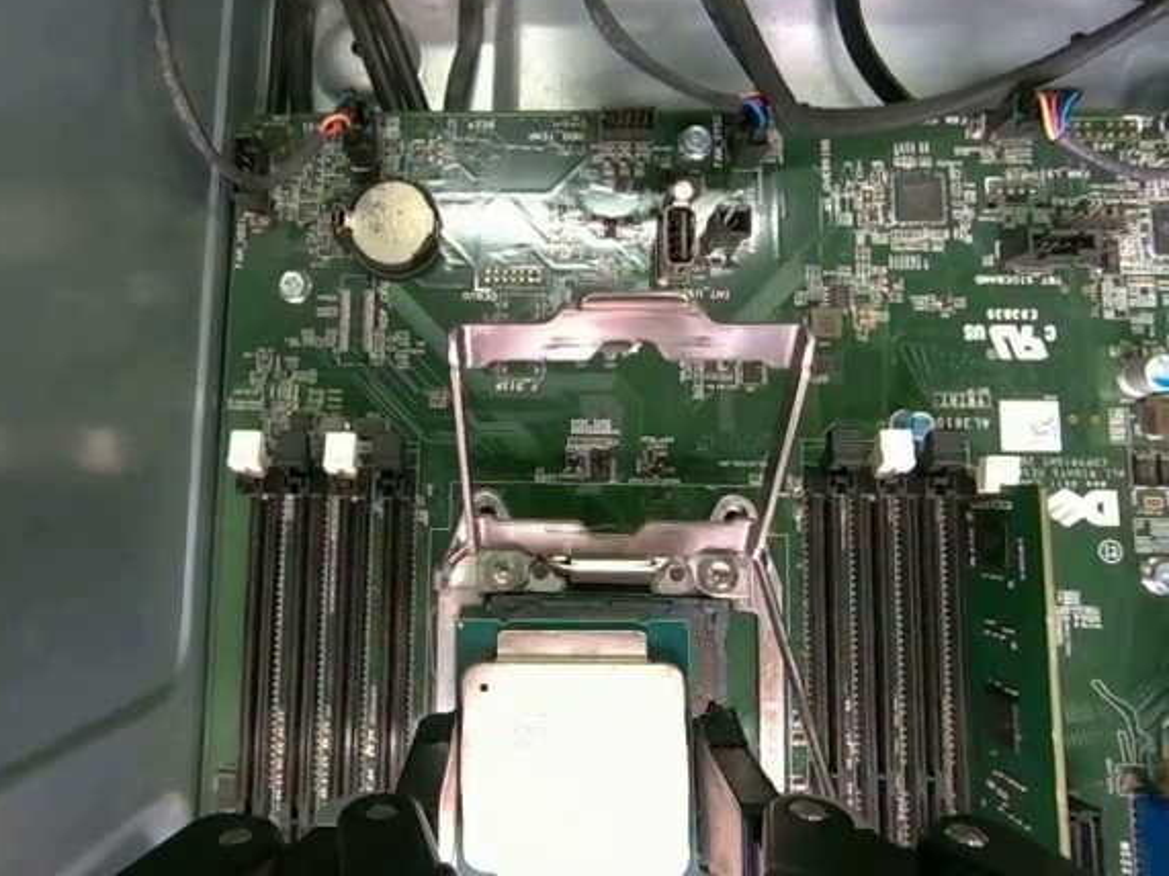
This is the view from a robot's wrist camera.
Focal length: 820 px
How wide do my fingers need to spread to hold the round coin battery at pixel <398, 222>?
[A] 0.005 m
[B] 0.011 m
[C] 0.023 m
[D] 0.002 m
C
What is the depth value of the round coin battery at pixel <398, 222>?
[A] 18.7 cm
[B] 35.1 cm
A
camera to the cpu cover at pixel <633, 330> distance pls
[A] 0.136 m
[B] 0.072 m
A
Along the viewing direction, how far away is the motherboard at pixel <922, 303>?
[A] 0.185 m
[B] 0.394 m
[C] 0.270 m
A
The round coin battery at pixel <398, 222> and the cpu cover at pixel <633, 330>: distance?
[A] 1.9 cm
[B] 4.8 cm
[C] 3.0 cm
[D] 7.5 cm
D
